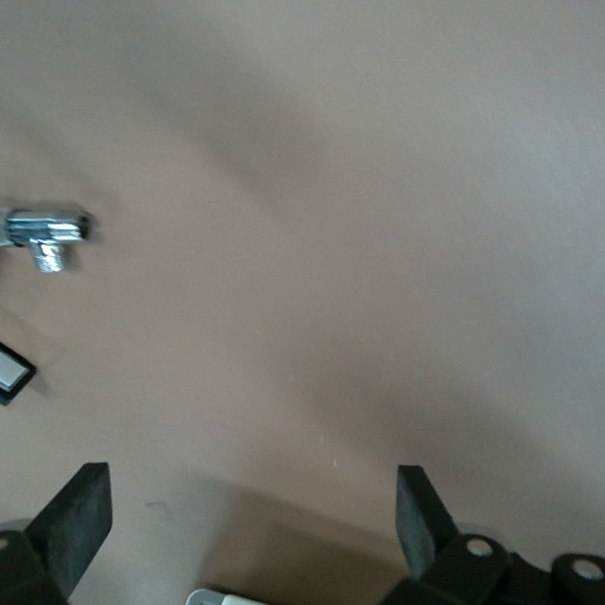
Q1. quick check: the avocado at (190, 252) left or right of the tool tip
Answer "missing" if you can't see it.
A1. missing

